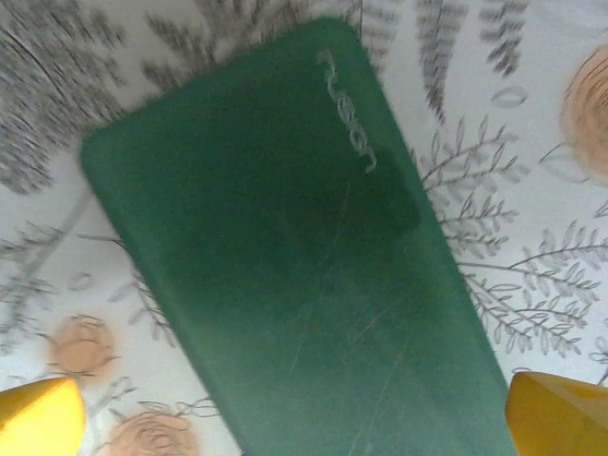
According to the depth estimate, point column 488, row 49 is 0.120 m from the camera.
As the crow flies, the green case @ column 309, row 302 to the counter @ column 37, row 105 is 0.093 m.
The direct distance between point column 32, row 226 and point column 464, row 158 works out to 0.124 m.
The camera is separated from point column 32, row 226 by 0.117 m.
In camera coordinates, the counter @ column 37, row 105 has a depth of 0.112 m.
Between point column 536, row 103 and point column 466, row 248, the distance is 0.046 m.
